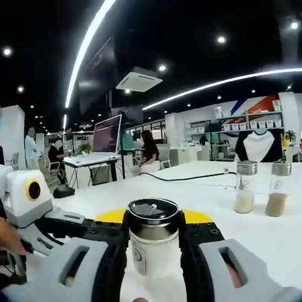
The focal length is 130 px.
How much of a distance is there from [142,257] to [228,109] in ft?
19.015

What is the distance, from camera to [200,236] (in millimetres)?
64

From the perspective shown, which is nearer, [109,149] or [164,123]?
[109,149]

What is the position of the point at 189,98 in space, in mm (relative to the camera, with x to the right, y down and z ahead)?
(1585, -2206, 5111)

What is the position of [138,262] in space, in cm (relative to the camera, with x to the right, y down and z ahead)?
(-1.3, 11.1, 9.8)

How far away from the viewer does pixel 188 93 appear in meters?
3.884

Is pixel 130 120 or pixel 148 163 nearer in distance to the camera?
pixel 130 120

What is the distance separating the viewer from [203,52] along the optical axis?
2195 mm

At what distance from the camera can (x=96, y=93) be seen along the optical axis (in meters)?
0.728

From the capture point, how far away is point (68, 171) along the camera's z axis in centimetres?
179.0

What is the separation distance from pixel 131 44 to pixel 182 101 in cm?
378.7

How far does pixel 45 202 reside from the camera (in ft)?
0.424

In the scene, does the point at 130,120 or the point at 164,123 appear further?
the point at 164,123

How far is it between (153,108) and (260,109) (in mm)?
4396

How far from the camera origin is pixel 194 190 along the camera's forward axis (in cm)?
44.8

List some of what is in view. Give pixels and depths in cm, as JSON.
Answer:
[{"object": "seasoning bottle", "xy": [152, 242], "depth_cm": 9.2}]

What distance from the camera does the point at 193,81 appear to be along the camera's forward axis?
3.643 meters

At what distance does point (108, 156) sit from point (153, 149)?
68.76 inches
